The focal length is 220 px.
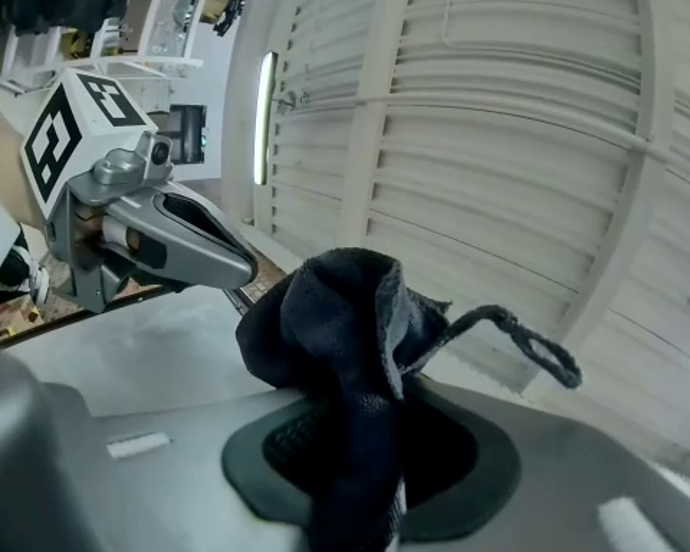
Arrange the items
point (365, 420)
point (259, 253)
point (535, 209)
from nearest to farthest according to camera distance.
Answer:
point (365, 420), point (535, 209), point (259, 253)

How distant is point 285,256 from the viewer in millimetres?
2019

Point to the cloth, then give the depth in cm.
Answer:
(341, 341), 8.5 cm

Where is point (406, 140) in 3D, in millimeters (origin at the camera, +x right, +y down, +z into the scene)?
(331, -787, 1098)

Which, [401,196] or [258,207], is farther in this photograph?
[258,207]

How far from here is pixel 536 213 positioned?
0.726 m

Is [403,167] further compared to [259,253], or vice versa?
[259,253]

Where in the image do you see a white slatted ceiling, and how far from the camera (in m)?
(526, 125), 0.641 m

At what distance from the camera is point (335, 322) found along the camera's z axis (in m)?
0.087

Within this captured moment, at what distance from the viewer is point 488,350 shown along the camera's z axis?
1050 millimetres

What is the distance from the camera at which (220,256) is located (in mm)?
129

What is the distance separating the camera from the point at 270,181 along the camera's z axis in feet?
7.554

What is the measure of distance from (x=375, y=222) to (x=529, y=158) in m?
0.965

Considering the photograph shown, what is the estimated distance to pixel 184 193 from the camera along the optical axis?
15.7 cm

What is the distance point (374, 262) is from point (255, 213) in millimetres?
2684

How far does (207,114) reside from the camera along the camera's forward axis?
475.9 centimetres

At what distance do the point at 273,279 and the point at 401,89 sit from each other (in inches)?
60.39

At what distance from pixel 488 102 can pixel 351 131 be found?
76.8cm

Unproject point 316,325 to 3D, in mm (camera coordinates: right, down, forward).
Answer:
(-12, 21, 91)
